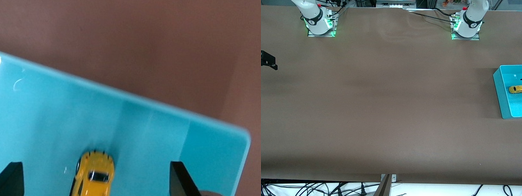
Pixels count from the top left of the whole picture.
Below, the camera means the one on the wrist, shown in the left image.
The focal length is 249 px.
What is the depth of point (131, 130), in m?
0.33
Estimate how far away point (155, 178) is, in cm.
33.9
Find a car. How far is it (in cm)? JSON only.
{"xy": [89, 188], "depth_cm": 28.1}
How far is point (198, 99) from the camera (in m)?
0.35
